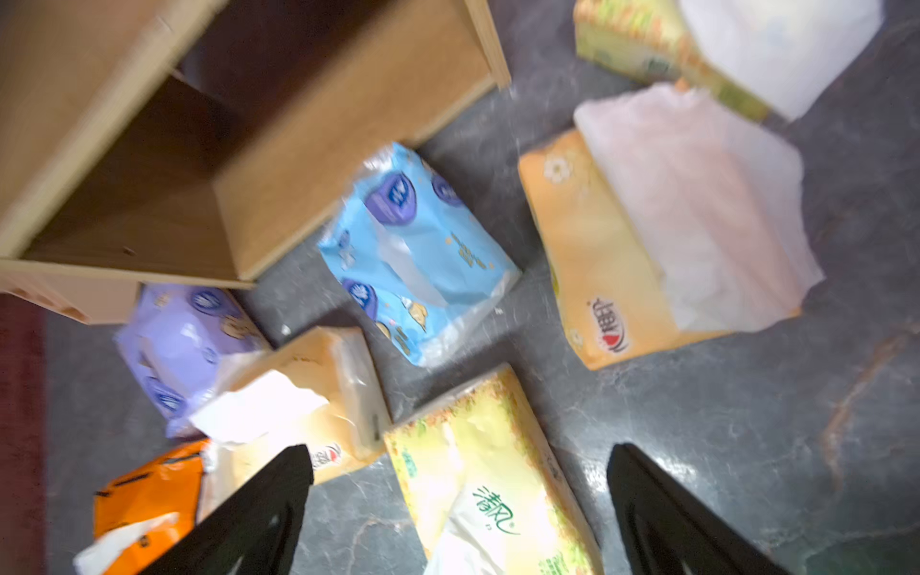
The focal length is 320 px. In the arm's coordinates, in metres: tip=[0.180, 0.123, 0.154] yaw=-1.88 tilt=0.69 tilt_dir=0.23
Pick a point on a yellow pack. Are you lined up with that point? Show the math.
Yellow pack: pixel (592, 259)
Going straight down, the gripper lands at: (537, 381)
Gap right in the image ~ 0.039 m
Gap up in the image ~ 0.070 m
Image right, in the arm's axes = (cos(yaw), sin(yaw)) = (cos(-1.88), sin(-1.88)) = (-0.304, -0.953)
Image up, in the arm's axes = (-sin(yaw), cos(yaw)) = (0.953, -0.304)
Move = gap right * image right + gap up * image up = 0.039 * (-0.304, -0.953) + 0.070 * (0.953, -0.304) = (0.055, -0.058) m
Goal = tip + move = (0.180, 0.123) + (0.055, -0.058) = (0.235, 0.065) m
Distance to move = sqrt(0.055**2 + (-0.058)**2) = 0.080 m
Lined up (within 0.02 m)? 0.080 >= 0.02, so no
